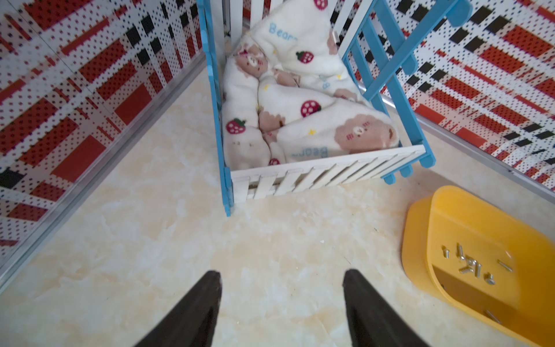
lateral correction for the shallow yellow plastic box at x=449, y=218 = right
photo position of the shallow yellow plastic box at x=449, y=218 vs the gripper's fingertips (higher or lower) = higher
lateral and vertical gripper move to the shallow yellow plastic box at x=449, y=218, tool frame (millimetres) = right: 313; down: 148
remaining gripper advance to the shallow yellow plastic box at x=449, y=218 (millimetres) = 221
